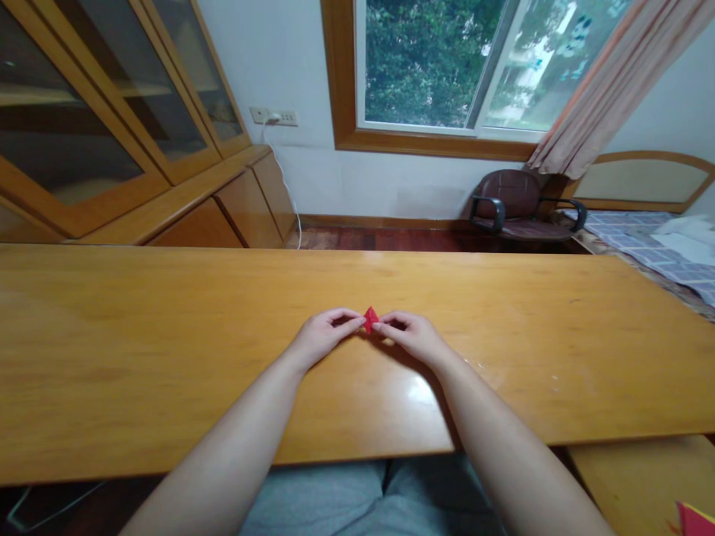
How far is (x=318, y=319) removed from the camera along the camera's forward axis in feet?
1.22

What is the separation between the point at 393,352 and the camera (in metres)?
0.39

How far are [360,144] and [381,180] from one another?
0.33 meters

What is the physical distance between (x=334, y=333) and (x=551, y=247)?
217.6cm

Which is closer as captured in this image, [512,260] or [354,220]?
[512,260]

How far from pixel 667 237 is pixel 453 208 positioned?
4.342ft

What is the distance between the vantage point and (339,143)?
4.892ft

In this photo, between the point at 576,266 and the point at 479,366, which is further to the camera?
the point at 576,266

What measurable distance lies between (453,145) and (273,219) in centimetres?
131.4

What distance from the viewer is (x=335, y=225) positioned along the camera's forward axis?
6.433 ft

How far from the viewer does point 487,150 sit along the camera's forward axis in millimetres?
1431

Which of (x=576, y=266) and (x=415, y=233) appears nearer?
(x=576, y=266)

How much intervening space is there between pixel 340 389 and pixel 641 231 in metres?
2.02

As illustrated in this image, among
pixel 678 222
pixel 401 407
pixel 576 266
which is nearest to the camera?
pixel 401 407

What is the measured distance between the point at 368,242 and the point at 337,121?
994 millimetres

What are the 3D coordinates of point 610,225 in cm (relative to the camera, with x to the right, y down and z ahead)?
(164.1, -37.1, 128.3)

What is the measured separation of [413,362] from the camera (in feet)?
1.24

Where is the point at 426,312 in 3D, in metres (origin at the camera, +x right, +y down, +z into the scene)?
(0.141, 0.120, 0.457)

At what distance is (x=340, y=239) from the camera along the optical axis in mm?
1861

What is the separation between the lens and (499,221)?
1.20 metres

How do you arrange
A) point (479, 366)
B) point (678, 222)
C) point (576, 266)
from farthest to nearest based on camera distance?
point (678, 222) → point (576, 266) → point (479, 366)

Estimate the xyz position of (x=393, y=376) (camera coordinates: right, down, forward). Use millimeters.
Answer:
(58, 225, 360)

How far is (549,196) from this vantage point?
144.0cm
